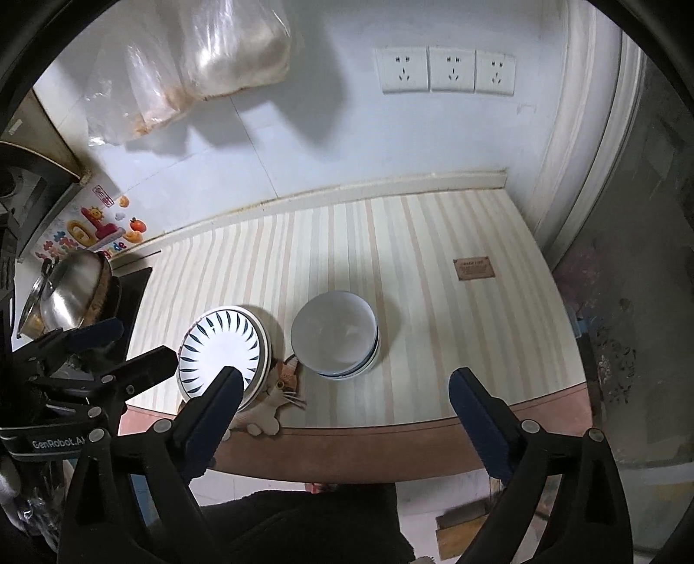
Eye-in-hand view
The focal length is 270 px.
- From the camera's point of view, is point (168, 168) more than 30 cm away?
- Yes
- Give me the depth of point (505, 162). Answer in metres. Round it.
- Somewhere near 0.48 m.
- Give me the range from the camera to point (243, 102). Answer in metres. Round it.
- The camera is 0.37 m from point (243, 102).
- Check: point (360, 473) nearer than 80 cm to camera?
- Yes
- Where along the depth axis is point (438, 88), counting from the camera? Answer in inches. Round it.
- The depth is 14 in.
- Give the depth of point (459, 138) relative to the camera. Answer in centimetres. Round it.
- Its depth is about 45 cm.
